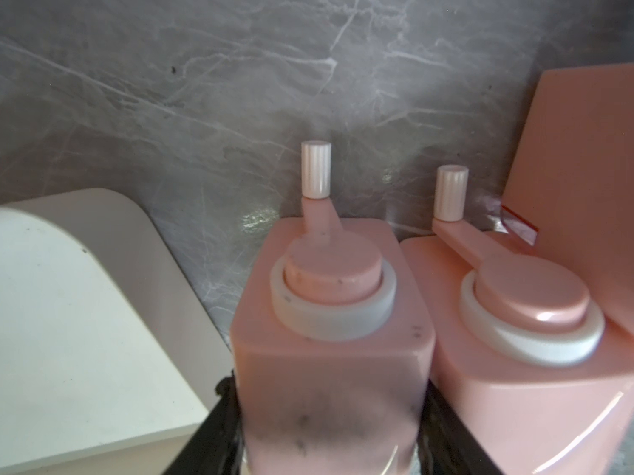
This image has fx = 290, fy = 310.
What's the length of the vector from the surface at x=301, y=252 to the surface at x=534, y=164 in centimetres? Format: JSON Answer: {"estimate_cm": 9.5}
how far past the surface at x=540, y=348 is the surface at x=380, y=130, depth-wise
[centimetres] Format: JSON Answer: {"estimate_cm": 5.0}
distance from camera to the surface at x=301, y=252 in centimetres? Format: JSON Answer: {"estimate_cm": 8.0}
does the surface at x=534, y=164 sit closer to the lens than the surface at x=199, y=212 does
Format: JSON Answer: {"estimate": true}
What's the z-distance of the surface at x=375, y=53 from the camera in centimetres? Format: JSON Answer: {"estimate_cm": 10.7}
